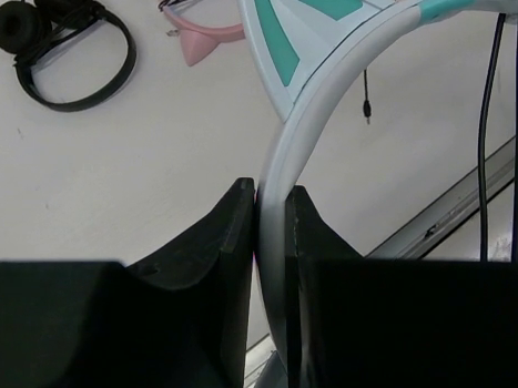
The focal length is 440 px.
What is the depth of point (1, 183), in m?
0.52
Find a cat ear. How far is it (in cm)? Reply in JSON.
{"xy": [300, 9], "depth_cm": 13.1}
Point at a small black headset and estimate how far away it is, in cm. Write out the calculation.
Position in the image: (20, 26)
Endpoints: (17, 75), (114, 15)
Span in pixels = √((114 - 17)² + (75 - 15)²) = 114 px
Actual span ≈ 14.2 cm
Depth = focal length · actual span / span in pixels = 440 · 14.2 / 114 = 54.8 cm
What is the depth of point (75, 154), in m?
0.54
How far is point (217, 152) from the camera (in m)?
0.55
